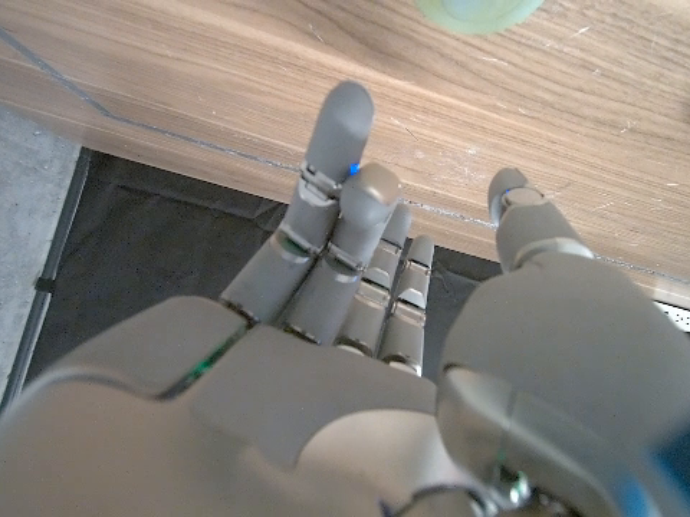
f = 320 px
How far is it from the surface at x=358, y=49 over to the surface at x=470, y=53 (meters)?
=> ~0.069 m
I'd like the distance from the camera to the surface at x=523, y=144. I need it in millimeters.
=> ~247 mm
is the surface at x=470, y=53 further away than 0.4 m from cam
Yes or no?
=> No
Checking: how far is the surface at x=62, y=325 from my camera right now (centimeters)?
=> ~72.1 cm
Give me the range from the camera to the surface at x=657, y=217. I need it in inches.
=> ~11.7 in
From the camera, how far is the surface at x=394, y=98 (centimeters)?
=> ~24.2 cm
